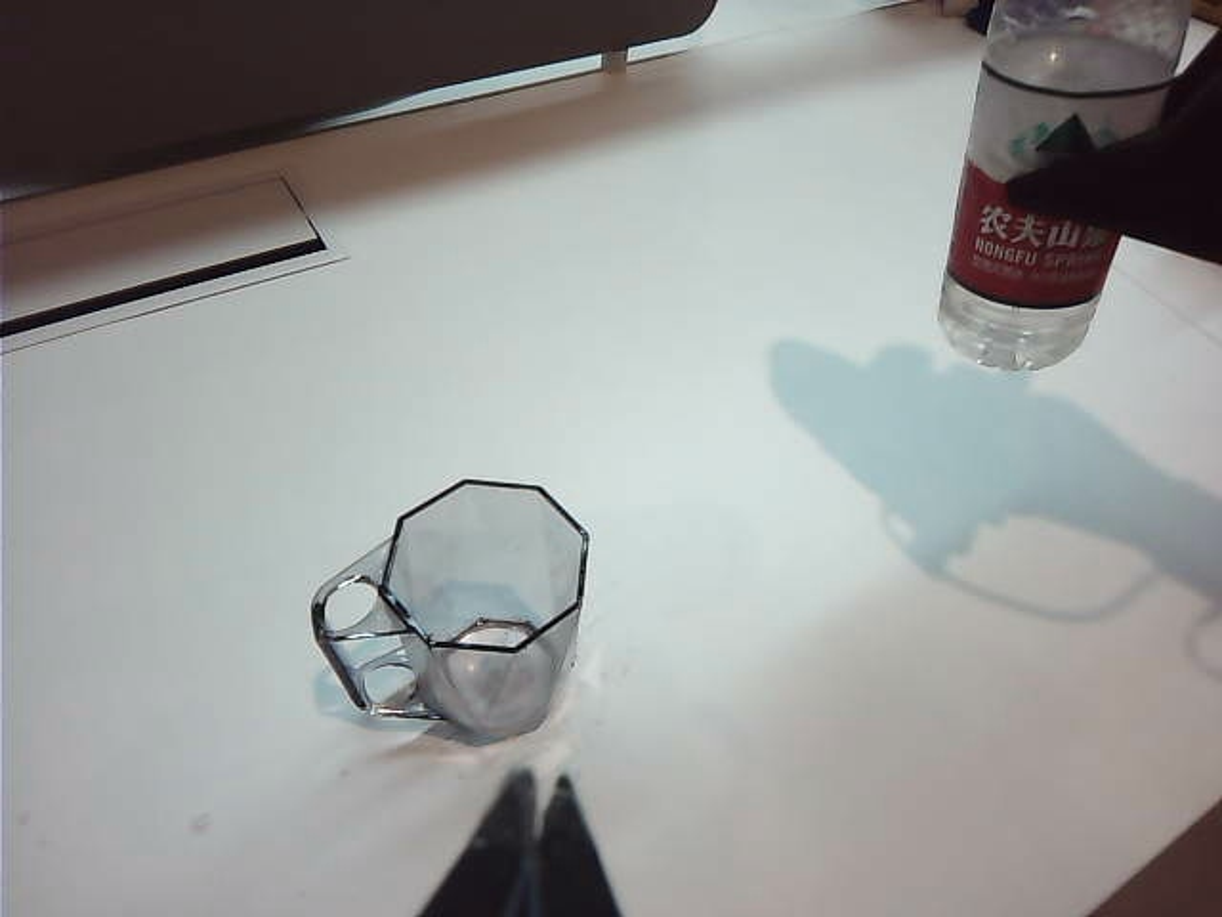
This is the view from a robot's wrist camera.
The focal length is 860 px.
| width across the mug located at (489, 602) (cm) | 9.8 |
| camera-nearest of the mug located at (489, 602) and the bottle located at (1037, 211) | bottle |
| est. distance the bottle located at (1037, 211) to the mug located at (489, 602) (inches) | 11.4 |
